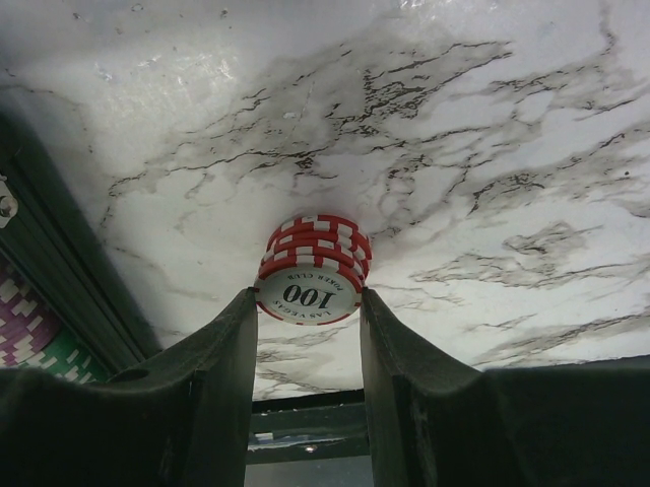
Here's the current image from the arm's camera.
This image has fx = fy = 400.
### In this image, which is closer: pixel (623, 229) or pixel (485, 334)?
pixel (623, 229)

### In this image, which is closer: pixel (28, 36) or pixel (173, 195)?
pixel (28, 36)

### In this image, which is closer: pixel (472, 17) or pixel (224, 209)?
pixel (472, 17)

